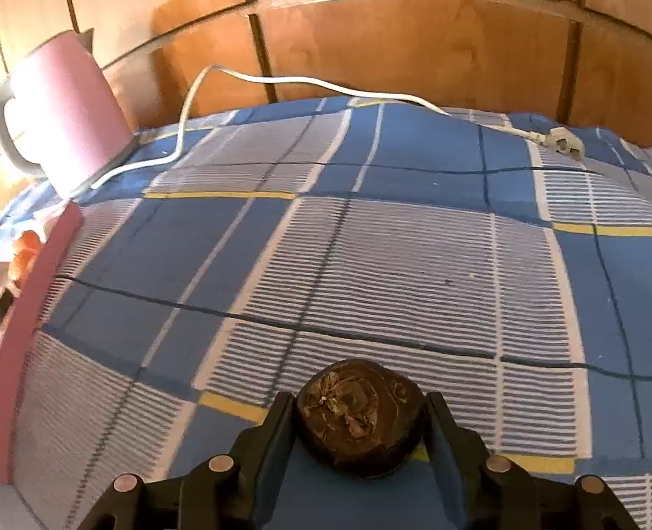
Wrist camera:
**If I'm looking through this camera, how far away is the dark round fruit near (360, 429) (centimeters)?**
9.4 centimeters

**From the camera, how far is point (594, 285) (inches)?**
5.7 inches

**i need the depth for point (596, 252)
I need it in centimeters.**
16.1 centimeters

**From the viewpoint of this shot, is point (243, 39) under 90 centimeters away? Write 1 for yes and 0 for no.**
1

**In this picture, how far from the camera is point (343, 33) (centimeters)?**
33.9 centimeters

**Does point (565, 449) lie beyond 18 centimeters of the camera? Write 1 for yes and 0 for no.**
0

